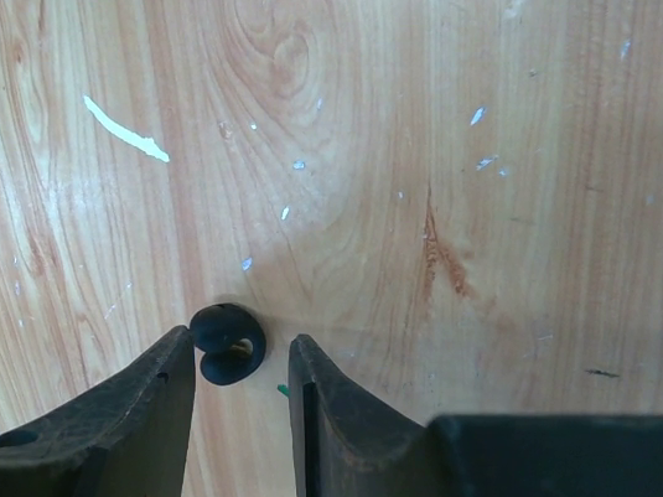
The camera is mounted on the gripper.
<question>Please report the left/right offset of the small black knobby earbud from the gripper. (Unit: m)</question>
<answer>Looks like 0.005 m to the left.</answer>
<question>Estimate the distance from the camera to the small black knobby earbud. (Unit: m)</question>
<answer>Its depth is about 0.164 m.</answer>
